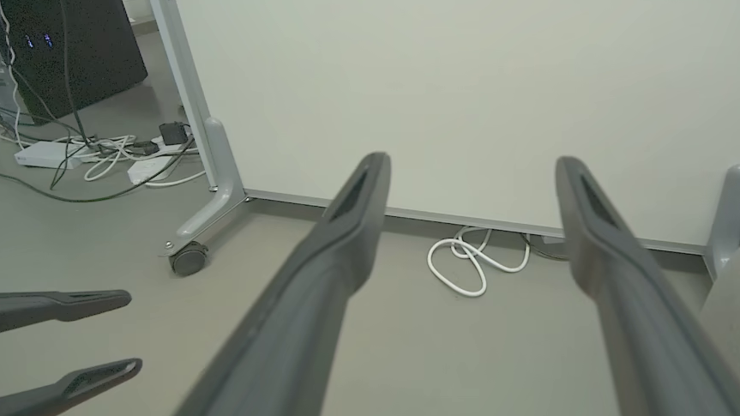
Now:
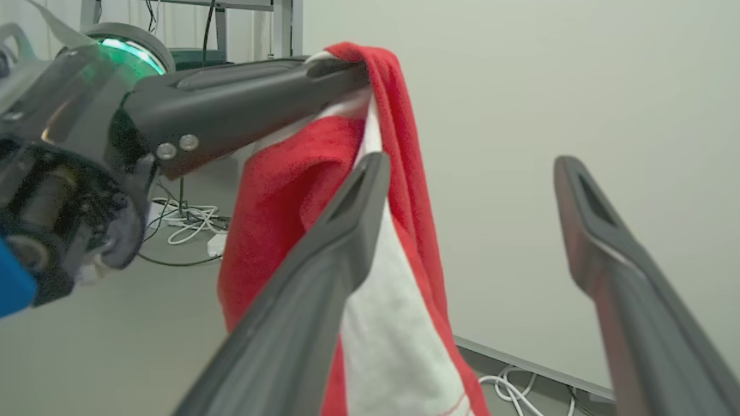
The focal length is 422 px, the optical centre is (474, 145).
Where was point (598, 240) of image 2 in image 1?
on the gripper
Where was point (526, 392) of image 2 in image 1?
[482, 247]
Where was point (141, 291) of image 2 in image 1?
[63, 231]
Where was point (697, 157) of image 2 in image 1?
out of view
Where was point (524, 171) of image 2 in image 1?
[440, 18]
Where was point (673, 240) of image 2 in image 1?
[607, 68]
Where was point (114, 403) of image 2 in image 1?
[54, 342]
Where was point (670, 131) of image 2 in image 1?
out of view
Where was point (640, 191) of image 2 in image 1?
[568, 19]
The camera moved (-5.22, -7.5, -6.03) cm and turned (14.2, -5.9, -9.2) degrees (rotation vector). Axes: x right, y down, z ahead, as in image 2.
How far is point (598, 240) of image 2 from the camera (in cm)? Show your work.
Same point in image 1: it moves with the camera, so can't triangulate
Depth by eye ≈ 7.7 cm
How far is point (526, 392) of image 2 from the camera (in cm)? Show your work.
Same point in image 1: (482, 247)
Lens distortion: small
Corrected for the turn = (482, 247) rotated by (-14.2, 5.9, 9.2) degrees = (501, 372)
Parallax in x = 501 − 526 = -25 px
Pixels from centre = 501 − 474 = 27 px
Depth = (focal length × move right − pixels from centre × move ahead) / parallax = (422 × (-5.22) − 27 × (-6.03)) / (-25) = (-2202.84 − (-162.81)) / (-25) = -2040.03 / (-25) = 81.6 cm
